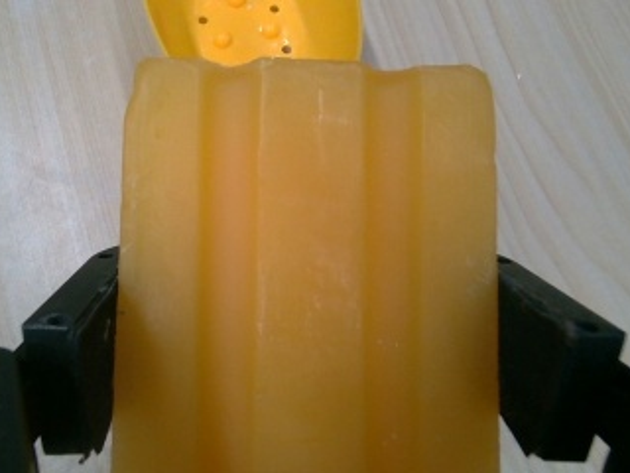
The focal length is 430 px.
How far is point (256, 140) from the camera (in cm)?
7.4
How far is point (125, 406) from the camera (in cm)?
7.4
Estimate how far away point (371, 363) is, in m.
0.073
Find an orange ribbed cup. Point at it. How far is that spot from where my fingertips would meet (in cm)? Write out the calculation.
Where the fingertips would meet: pixel (287, 261), depth ≈ 11.2 cm
Orange ribbed cup: pixel (306, 267), depth ≈ 7.3 cm
Forward = object depth - fingertip depth = 7.3 - 11.2 = -3.9 cm
Right of the fingertips ≈ 0.0 cm
Down from the fingertips ≈ -0.1 cm
Total distance = √(forward² + right² + down²) = √((-3.9)² + 0.0² + (-0.1)²) = 3.9 cm
